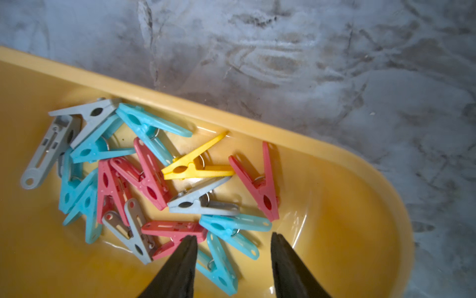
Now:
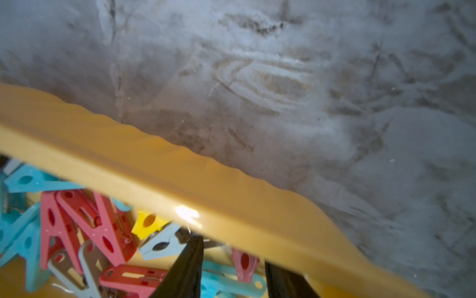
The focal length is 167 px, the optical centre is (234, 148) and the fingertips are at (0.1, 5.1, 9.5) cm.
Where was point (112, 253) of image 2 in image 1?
[156, 199]
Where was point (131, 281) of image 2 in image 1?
[165, 229]
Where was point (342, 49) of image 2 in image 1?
[323, 30]
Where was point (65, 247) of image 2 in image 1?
[115, 205]
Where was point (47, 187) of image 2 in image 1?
[102, 156]
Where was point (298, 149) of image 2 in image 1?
[296, 112]
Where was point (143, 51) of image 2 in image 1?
[174, 49]
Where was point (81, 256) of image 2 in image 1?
[127, 211]
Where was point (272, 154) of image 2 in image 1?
[276, 118]
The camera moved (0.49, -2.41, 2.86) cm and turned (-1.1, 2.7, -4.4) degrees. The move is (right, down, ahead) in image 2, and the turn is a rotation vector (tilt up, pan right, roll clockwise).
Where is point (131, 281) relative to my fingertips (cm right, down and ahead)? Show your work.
In image 1: (165, 229)
Lens distortion: small
With the camera's turn undone = (165, 229) rotated by (1.1, -2.7, 4.4) degrees = (150, 221)
Parallax in y = 221 - 281 = -60 px
Pixels from centre = 221 - 148 = 73 px
Depth = (focal length × move down - pixels from centre × move ahead) / parallax = (167 × (-2.41) - 73 × 2.86) / (-60) = (-402.47 - 208.78) / (-60) = -611.25 / (-60) = 10.2 cm
Right of the camera ≈ -6.3 cm
Down from the camera ≈ 7.6 cm
From the fingertips = (right, down, depth) - fingertips = (-6.3, 7.6, 10.2) - (0.1, 5.1, 9.5) = (-6.4, 2.5, 0.7) cm
Would the fingertips close on that exact spot? no
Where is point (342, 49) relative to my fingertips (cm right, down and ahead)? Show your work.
In image 1: (323, 30)
Lens distortion: small
With the camera's turn undone = (323, 30) rotated by (1.1, -2.7, 4.4) degrees = (323, 35)
Parallax in x = 323 - 342 = -19 px
Pixels from centre = 323 - 234 = 89 px
Depth = (focal length × move right - pixels from centre × move ahead) / parallax = (167 × 0.49 - 89 × 2.86) / (-19) = (81.83 - 254.54) / (-19) = -172.71 / (-19) = 9.1 cm
Right of the camera ≈ 5.9 cm
Down from the camera ≈ -5.0 cm
From the fingertips = (right, down, depth) - fingertips = (5.9, -5.0, 9.1) - (0.1, 5.1, 9.5) = (5.8, -10.1, -0.4) cm
Would the fingertips close on that exact spot? no
